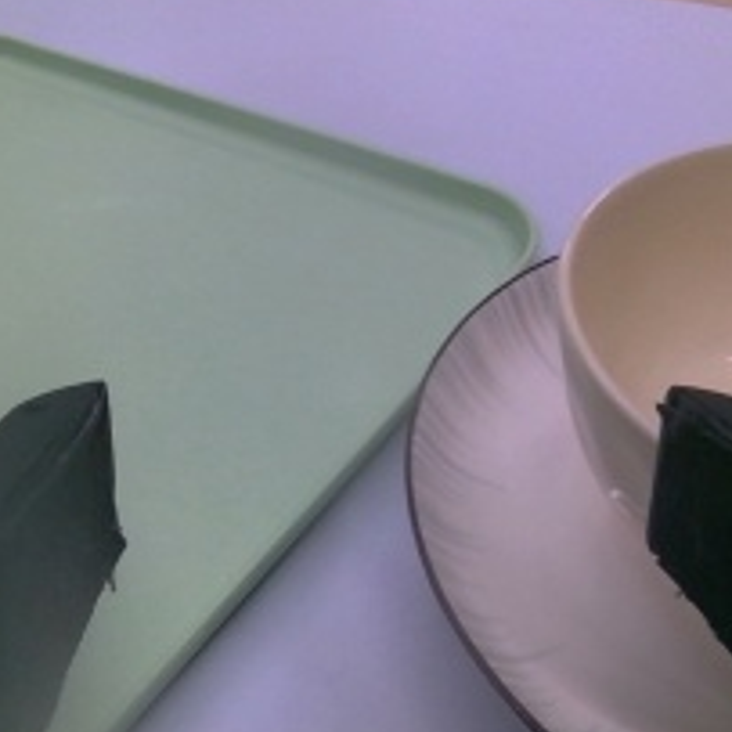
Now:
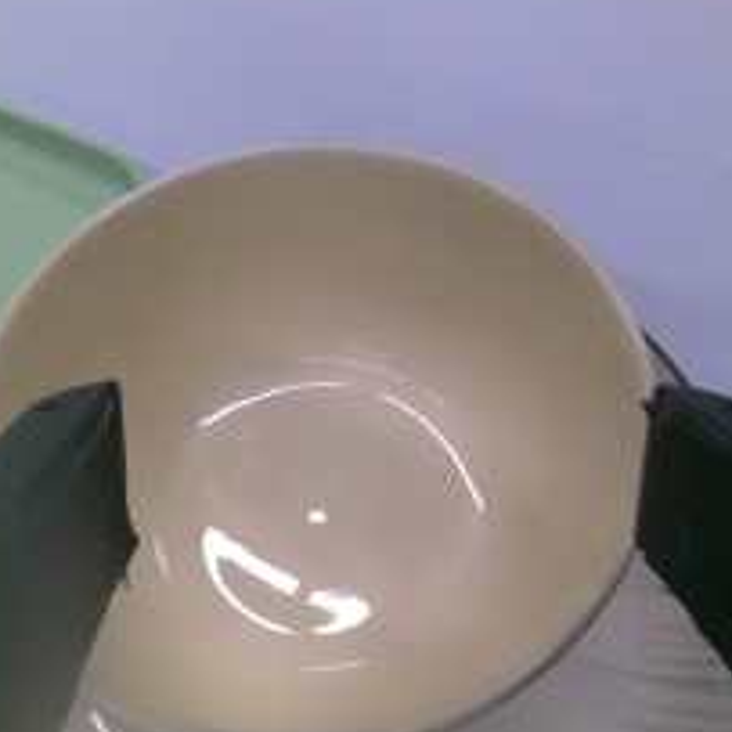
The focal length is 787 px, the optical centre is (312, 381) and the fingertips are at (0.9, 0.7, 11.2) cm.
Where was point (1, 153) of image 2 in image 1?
[381, 193]
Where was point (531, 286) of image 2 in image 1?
out of view
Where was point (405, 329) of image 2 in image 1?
out of view
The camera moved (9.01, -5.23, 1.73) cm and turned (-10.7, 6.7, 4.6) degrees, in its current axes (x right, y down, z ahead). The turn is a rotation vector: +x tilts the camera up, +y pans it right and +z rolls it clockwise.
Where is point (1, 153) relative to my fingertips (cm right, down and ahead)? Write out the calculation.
Match in image 1: (381, 193)
Lens distortion: small
Corrected for the turn = (381, 193) rotated by (10.7, -6.7, -4.6) degrees = (268, 27)
Disparity in x = 268 - 1 = 267 px
Pixels from centre = 268 - 312 = -44 px
Depth = (focal length · move right - pixels from centre · move ahead) / disparity = (787 · 9.01 - (-44) · 1.73) / 267 = (7090.87 - (-76.12)) / 267 = 7166.99 / 267 = 26.8 cm
Right of the camera = (x - centre x) · depth / focal length = (1 - 312) · 26.8 / 787 = -10.6 cm
Down from the camera = (y - centre y) · depth / focal length = (153 - 381) · 26.8 / 787 = -7.8 cm
From the fingertips = (right, down, depth) - fingertips = (-10.6, -7.8, 26.8) - (0.9, 0.7, 11.2) = (-11.5, -8.5, 15.6) cm
Between the fingers? no
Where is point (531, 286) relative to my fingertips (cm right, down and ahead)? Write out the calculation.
Match in image 1: out of view, so can't triangulate
Estimated depth ≈ 15.9 cm
Right of the camera = (x - centre x) · depth / focal length = (531 - 312) · 15.9 / 787 = 4.4 cm
Down from the camera = (y - centre y) · depth / focal length = (286 - 381) · 15.9 / 787 = -1.9 cm
From the fingertips = (right, down, depth) - fingertips = (4.4, -1.9, 15.9) - (0.9, 0.7, 11.2) = (3.5, -2.6, 4.7) cm
Between the fingers? no
